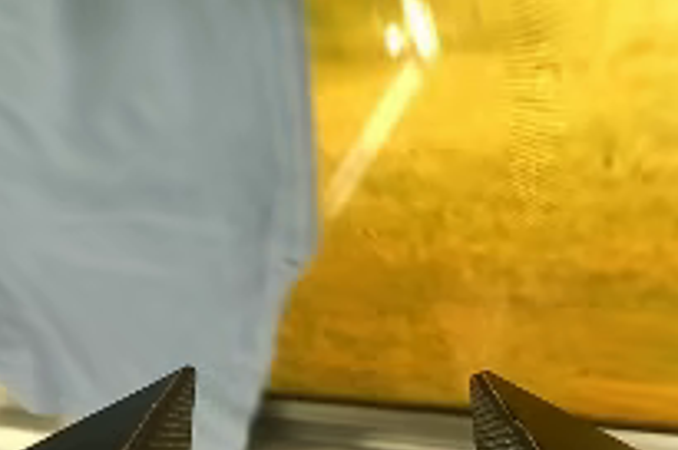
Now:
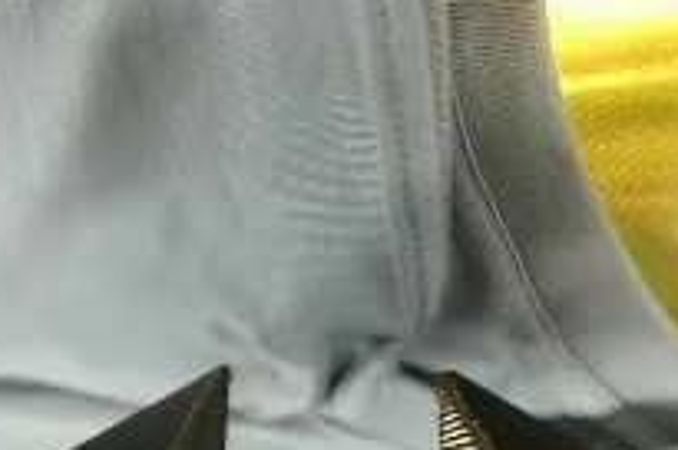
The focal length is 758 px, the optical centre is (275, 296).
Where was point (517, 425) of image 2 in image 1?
on the gripper
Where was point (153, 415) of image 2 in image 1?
on the gripper
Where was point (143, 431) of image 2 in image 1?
on the gripper
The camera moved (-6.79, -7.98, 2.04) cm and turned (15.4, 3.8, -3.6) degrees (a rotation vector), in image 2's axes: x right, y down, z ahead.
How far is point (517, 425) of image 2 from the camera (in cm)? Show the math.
In image 1: it moves with the camera, so can't triangulate
Depth ≈ 14.1 cm
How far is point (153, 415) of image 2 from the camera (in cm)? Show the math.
In image 1: it moves with the camera, so can't triangulate
Depth ≈ 14.3 cm
